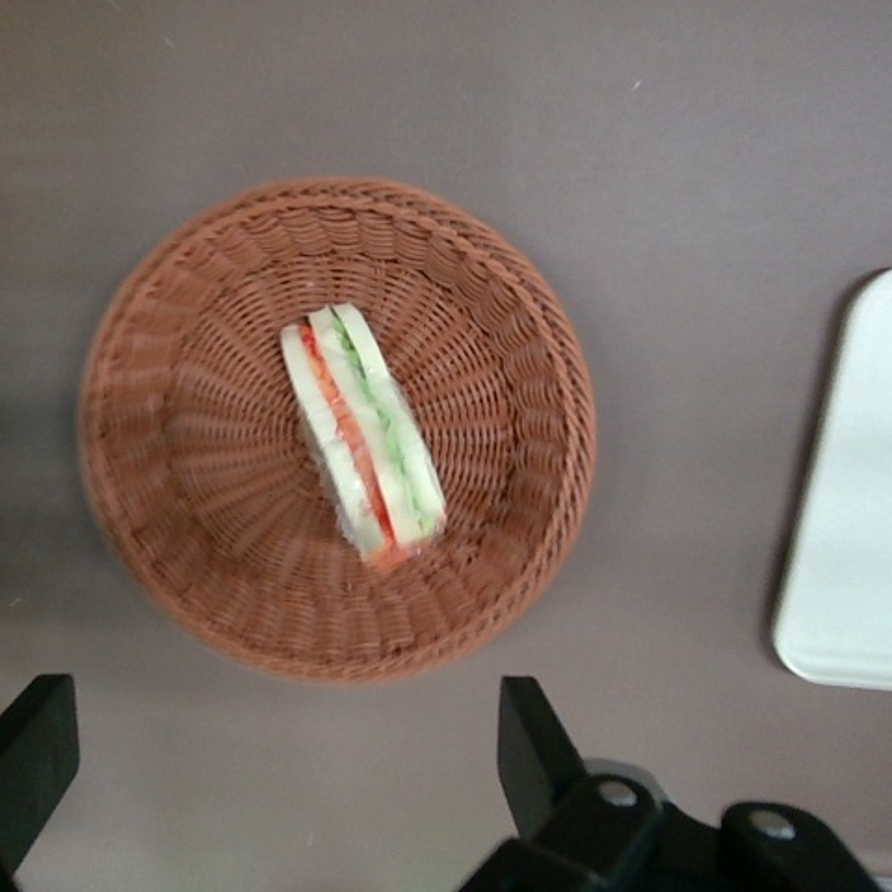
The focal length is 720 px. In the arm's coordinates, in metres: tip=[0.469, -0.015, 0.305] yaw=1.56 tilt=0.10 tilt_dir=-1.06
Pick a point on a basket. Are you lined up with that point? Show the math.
Basket: pixel (203, 482)
Spot straight below the gripper: (353, 477)
Error right in the picture ≈ -0.104 m
Error up in the picture ≈ -0.029 m
Picture right, in the arm's axes = (cos(yaw), sin(yaw)) = (cos(1.56), sin(1.56)) = (0.011, 1.000)
Picture up, in the arm's axes = (-sin(yaw), cos(yaw)) = (-1.000, 0.011)
Move = error right × picture right + error up × picture up = -0.104 × (0.011, 1.000) + (-0.029) × (-1.000, 0.011) = (0.028, -0.104) m
Target = tip + move = (0.469, -0.015) + (0.028, -0.104) = (0.497, -0.119) m
Distance to move = √(0.028² + (-0.104)²) = 0.108 m
Lined up (within 0.02 m)? 0.108 ≥ 0.02, so no
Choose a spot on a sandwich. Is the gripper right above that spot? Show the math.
Sandwich: pixel (365, 437)
Spot straight below the gripper: (353, 477)
Error right in the picture ≈ 0.005 m
Error up in the picture ≈ 0.017 m
Picture right, in the arm's axes = (cos(yaw), sin(yaw)) = (cos(1.56), sin(1.56)) = (0.011, 1.000)
Picture up, in the arm's axes = (-sin(yaw), cos(yaw)) = (-1.000, 0.011)
Move = error right × picture right + error up × picture up = 0.005 × (0.011, 1.000) + 0.017 × (-1.000, 0.011) = (-0.017, 0.005) m
Target = tip + move = (0.469, -0.015) + (-0.017, 0.005) = (0.452, -0.010) m
Distance to move = √((-0.017)² + 0.005²) = 0.018 m
Lined up (within 0.02 m)? 0.018 < 0.02, so yes
